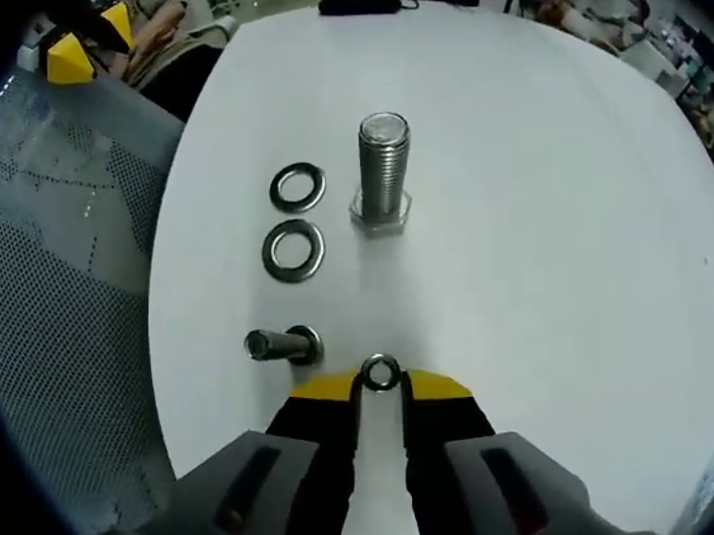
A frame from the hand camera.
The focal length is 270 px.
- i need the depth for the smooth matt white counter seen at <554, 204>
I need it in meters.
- The camera is 0.15 meters from the smooth matt white counter seen at <554, 204>.
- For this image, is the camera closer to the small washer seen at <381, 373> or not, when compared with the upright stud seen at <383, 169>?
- No.
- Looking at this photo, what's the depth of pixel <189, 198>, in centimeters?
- Estimated at 17 centimeters.
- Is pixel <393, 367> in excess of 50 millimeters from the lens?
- Yes.
